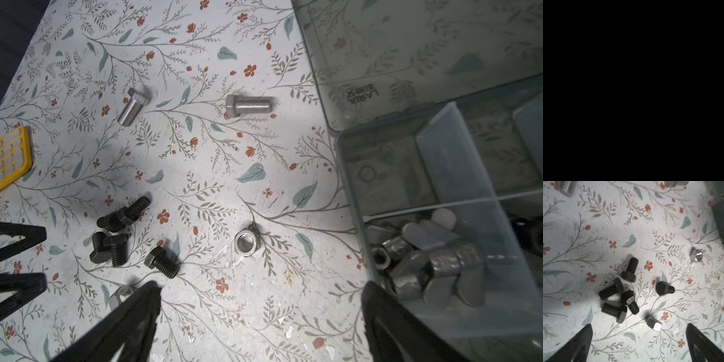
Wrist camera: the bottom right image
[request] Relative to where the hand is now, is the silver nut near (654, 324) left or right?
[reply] Right
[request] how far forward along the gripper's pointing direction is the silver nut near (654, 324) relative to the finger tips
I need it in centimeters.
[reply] 4.6 cm
